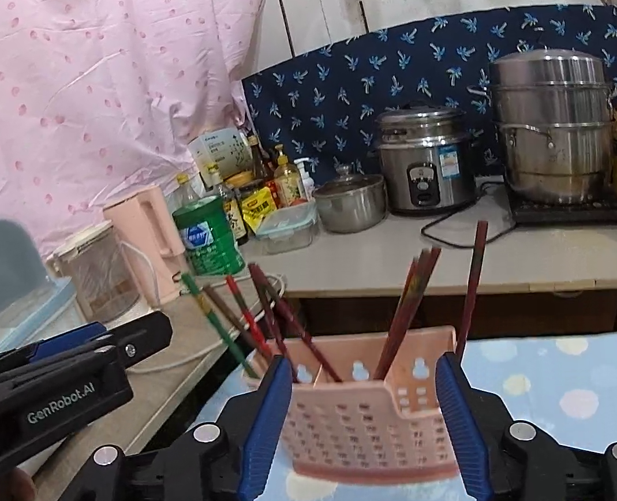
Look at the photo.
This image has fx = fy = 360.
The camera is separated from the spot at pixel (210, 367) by 22.0 in.
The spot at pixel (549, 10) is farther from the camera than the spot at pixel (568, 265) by 7.0 in.
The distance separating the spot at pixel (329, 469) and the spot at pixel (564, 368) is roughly 12.1 in.
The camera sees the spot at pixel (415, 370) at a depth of 12.0 in.
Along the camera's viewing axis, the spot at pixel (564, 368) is 13.4 in out.
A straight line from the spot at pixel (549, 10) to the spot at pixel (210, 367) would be 47.3 in long.
